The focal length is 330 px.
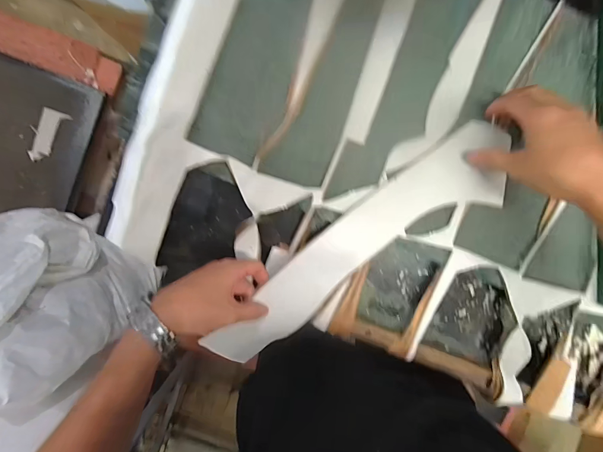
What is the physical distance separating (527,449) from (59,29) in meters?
2.909

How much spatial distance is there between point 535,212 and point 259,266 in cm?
36.6

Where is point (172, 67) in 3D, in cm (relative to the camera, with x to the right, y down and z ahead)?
(-16.0, -19.7, 41.3)

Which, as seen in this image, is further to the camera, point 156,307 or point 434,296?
point 434,296

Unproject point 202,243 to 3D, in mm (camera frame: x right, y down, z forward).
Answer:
(-137, 24, 463)

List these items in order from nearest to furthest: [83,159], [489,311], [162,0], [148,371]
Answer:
[148,371]
[162,0]
[489,311]
[83,159]

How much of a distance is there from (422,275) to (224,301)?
11.00 inches

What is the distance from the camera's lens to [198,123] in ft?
1.402

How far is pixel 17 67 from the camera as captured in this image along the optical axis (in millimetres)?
1456

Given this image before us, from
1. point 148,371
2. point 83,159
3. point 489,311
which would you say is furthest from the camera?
point 83,159

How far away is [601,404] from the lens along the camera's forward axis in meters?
0.472

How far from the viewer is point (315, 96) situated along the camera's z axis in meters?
0.422

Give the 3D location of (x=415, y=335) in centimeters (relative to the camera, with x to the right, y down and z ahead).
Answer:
(15.6, 15.0, 45.6)

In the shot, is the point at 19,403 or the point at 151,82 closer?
the point at 151,82

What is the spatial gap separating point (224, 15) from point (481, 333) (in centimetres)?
54.6

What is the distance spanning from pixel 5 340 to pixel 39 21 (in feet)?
4.564

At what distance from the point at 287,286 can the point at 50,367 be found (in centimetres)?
87.2

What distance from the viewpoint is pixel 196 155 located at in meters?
0.425

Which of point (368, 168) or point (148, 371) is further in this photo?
point (368, 168)

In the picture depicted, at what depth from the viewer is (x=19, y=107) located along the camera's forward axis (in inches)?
49.06

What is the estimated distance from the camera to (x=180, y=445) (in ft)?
5.230

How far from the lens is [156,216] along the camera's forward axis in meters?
0.439

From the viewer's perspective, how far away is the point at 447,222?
1.433ft
